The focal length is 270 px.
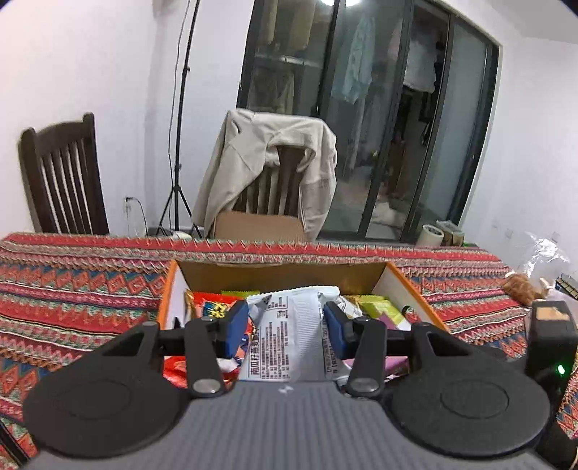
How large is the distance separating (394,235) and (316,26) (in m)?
1.956

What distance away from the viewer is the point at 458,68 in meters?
1.652

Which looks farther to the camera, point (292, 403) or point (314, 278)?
point (314, 278)

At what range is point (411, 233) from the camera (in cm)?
238.1

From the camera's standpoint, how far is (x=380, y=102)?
204.6 centimetres

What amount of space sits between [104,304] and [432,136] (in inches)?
95.70

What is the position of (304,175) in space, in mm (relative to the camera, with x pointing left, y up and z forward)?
(-77, 283, 1142)

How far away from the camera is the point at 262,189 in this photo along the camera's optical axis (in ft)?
3.830

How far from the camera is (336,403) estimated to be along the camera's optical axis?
0.176 feet

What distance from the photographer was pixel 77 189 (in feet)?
2.240

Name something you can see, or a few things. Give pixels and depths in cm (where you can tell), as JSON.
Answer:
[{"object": "orange cardboard box", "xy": [282, 269], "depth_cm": 36.9}, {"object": "dark wooden chair", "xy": [61, 174], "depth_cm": 58.1}, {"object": "beige jacket", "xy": [271, 163], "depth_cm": 110.2}, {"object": "light stand", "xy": [177, 150], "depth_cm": 138.4}, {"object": "clear plastic bag", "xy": [542, 257]}, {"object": "white printed snack packet", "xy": [289, 347], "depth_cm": 12.2}]

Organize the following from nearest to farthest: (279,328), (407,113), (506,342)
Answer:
(279,328)
(506,342)
(407,113)

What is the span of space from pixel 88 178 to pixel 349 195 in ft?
6.594

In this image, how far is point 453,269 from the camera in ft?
1.854

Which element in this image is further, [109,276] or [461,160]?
[461,160]

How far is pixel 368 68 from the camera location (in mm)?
1968

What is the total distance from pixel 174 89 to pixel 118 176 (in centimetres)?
65.8

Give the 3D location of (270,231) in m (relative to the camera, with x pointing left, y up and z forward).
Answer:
(0.064, 0.037, 1.071)
